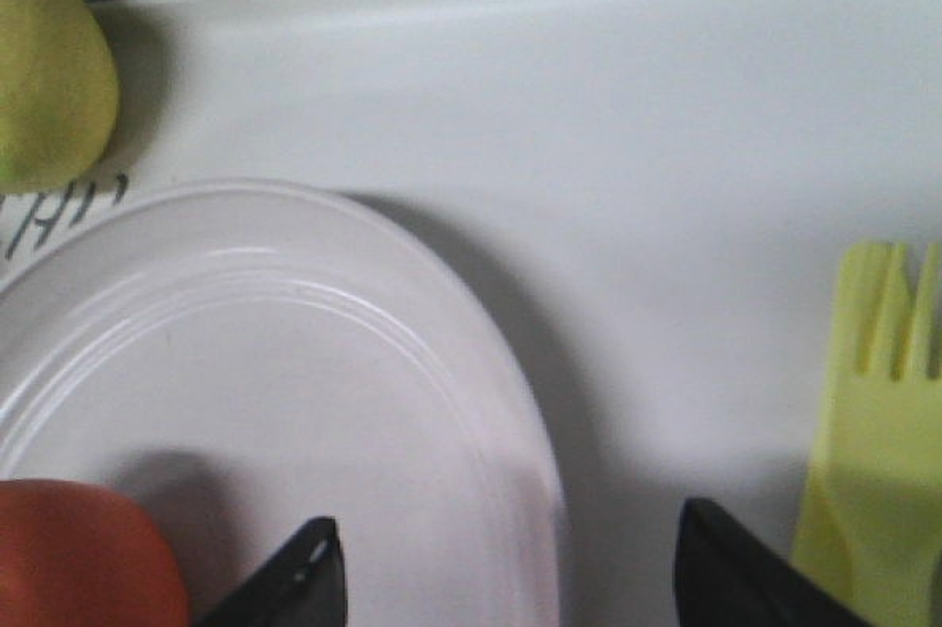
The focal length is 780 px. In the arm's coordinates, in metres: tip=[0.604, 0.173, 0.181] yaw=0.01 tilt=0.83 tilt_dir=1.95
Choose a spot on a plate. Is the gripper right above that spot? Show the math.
Plate: at (242, 354)
Going straight down, the gripper lands at: (612, 598)
Offset right in the image: about -0.093 m
Offset up in the image: about 0.066 m
Image right, in the arm's axes = (cos(yaw), sin(yaw)) = (cos(0.01), sin(0.01)) = (1.000, 0.010)
Image up, in the arm's axes = (-sin(yaw), cos(yaw)) = (-0.010, 1.000)
Move = offset right * image right + offset up * image up = -0.093 * (1.000, 0.010) + 0.066 * (-0.010, 1.000) = (-0.094, 0.065) m
Goal = tip + move = (0.604, 0.173) + (-0.094, 0.065) = (0.510, 0.238) m
Distance to move = sqrt((-0.094)^2 + 0.065^2) = 0.114 m
Lined up (within 0.02 m)? 0.114 >= 0.02, so no
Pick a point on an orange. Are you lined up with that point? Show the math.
Orange: at (92, 594)
Going straight down, the gripper lands at: (612, 598)
Offset right in the image: about -0.088 m
Offset up in the image: about 0.002 m
Image right, in the arm's axes = (cos(yaw), sin(yaw)) = (cos(0.01), sin(0.01)) = (1.000, 0.010)
Image up, in the arm's axes = (-sin(yaw), cos(yaw)) = (-0.010, 1.000)
Move = offset right * image right + offset up * image up = -0.088 * (1.000, 0.010) + 0.002 * (-0.010, 1.000) = (-0.088, 0.001) m
Goal = tip + move = (0.604, 0.173) + (-0.088, 0.001) = (0.516, 0.174) m
Distance to move = sqrt((-0.088)^2 + 0.001^2) = 0.088 m
Lined up (within 0.02 m)? 0.088 >= 0.02, so no
